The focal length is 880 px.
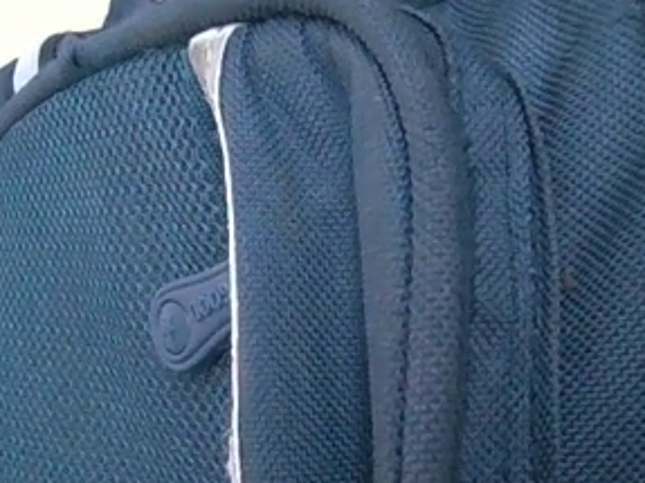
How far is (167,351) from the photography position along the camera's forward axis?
0.444 ft

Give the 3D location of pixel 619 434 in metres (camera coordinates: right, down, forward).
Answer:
(0.039, 0.025, 0.111)

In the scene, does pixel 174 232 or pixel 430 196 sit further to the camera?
pixel 174 232

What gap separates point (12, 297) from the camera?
0.168 meters

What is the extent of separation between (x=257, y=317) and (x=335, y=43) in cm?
3.8

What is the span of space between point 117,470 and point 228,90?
0.062 metres

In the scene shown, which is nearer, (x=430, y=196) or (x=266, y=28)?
(x=430, y=196)

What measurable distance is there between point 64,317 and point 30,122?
0.120 feet

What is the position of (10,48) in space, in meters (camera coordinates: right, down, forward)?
(-0.145, -0.089, 0.434)

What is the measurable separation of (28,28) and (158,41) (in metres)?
0.313

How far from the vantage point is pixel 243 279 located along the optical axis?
4.79 inches

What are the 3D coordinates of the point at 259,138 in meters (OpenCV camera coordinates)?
(-0.008, -0.014, 0.125)

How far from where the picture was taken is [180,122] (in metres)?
0.140

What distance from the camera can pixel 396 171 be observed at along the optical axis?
10.2 cm

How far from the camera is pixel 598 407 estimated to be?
0.114m

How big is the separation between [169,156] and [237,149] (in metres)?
0.019

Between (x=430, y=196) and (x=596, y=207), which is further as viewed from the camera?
(x=596, y=207)

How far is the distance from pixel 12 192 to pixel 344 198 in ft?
0.263

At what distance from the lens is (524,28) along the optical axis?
0.147 metres

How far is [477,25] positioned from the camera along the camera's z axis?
0.496 ft

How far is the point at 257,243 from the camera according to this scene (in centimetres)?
12.2
